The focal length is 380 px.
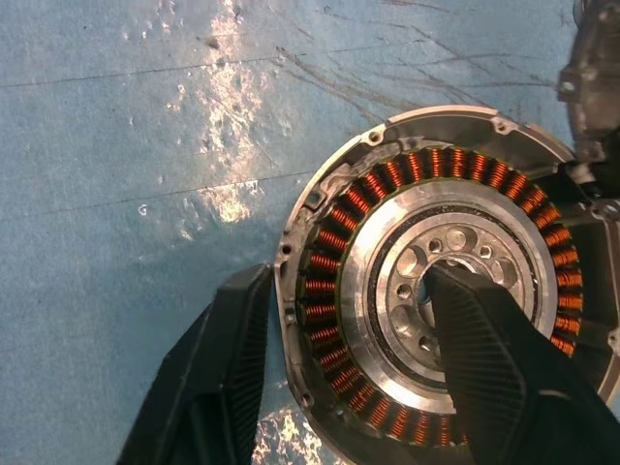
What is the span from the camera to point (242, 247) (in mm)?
121

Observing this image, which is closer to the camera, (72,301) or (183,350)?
(183,350)

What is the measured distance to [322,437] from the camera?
97 mm

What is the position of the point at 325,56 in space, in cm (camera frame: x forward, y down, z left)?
(12.8, -5.9, -0.7)

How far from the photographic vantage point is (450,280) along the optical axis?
9.5cm

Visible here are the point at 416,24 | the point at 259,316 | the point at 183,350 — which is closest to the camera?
the point at 183,350

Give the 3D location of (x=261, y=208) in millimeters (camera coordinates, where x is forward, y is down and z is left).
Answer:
(122, -8, 14)

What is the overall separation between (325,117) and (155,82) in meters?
0.054

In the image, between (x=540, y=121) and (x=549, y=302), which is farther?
(x=540, y=121)

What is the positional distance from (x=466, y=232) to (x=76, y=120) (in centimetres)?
11.8

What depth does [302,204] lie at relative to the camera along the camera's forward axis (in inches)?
4.01

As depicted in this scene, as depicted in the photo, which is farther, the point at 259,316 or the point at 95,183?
the point at 95,183

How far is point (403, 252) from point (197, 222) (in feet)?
0.205

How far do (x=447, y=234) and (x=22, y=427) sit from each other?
133 mm

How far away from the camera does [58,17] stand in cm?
11.2

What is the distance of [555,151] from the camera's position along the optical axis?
0.328ft

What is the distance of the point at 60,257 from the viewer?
0.364 feet

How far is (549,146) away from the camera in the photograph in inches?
3.93

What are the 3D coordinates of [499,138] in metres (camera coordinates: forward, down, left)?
(0.103, -0.026, -0.053)

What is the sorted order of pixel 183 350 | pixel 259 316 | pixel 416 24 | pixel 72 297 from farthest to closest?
pixel 416 24, pixel 72 297, pixel 259 316, pixel 183 350

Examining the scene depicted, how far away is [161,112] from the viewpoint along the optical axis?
117 mm

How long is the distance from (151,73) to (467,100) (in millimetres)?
108

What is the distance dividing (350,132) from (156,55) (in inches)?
2.58
